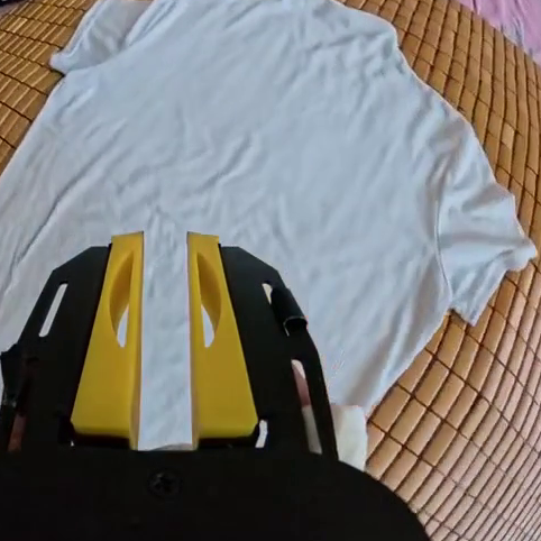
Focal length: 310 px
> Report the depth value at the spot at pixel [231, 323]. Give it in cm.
8.2cm
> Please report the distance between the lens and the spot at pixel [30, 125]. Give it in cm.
25.3cm
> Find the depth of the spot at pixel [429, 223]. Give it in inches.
11.4in
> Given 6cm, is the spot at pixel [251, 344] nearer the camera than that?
nope
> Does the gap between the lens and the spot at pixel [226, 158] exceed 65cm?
nope
